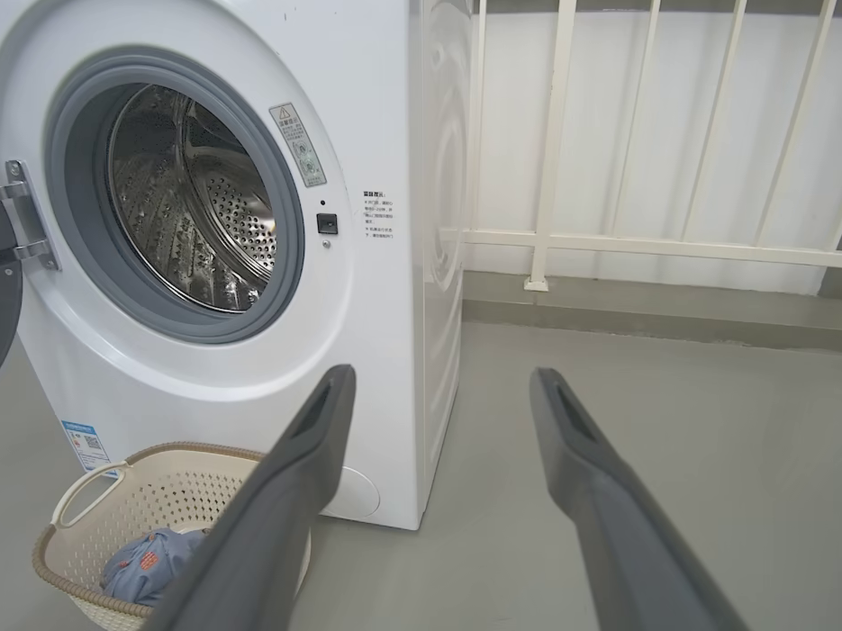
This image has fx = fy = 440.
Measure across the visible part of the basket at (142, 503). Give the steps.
True span: about 22.3 cm
Edges: (73, 599), (187, 442)
Span in pixels = sqrt((187 - 73)^2 + (599 - 442)^2) = 194 px
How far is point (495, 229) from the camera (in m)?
1.249
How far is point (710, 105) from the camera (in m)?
1.063
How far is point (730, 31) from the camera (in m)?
0.990
